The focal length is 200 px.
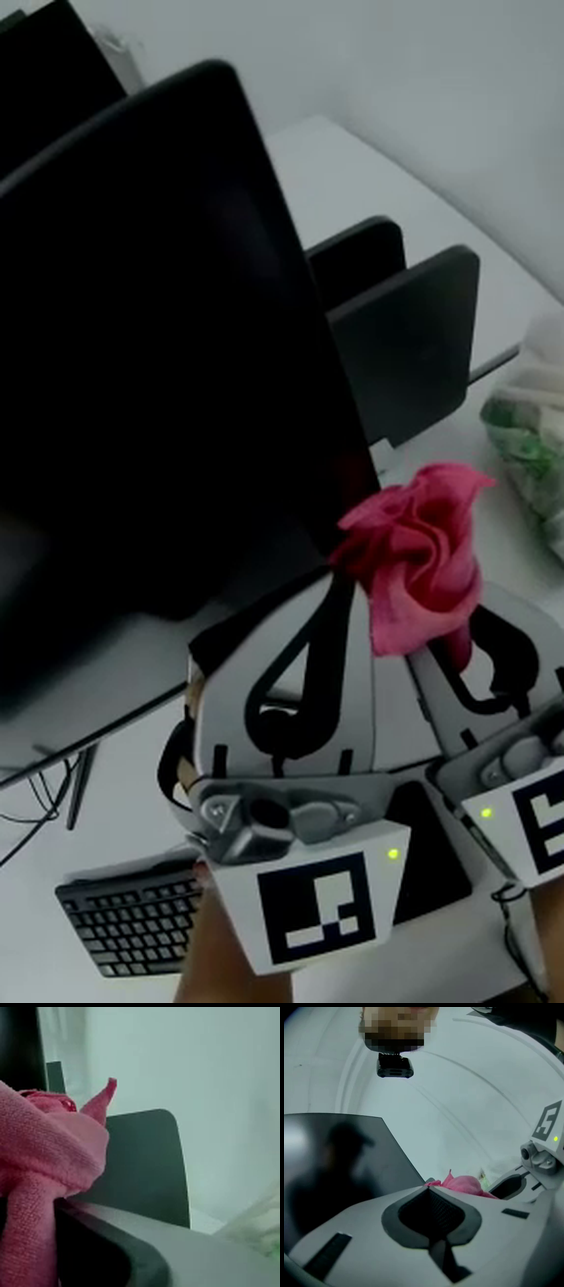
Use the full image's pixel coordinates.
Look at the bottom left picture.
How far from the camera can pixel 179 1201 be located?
28.7 cm

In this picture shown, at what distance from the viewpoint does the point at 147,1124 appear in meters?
0.270

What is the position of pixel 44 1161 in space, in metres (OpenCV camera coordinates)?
(-0.043, 0.008, 0.091)

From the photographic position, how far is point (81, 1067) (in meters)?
3.006

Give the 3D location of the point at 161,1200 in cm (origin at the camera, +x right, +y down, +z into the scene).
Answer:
(2.8, 6.6, 28.0)

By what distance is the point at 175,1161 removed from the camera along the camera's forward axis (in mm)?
281

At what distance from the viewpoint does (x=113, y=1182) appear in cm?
26.0

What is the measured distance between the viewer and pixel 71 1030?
261.4 cm

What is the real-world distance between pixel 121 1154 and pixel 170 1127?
0.228 feet

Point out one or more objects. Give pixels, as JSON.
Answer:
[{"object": "pink cloth", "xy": [27, 1200]}]

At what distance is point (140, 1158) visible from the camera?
0.269 m

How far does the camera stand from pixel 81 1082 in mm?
2983
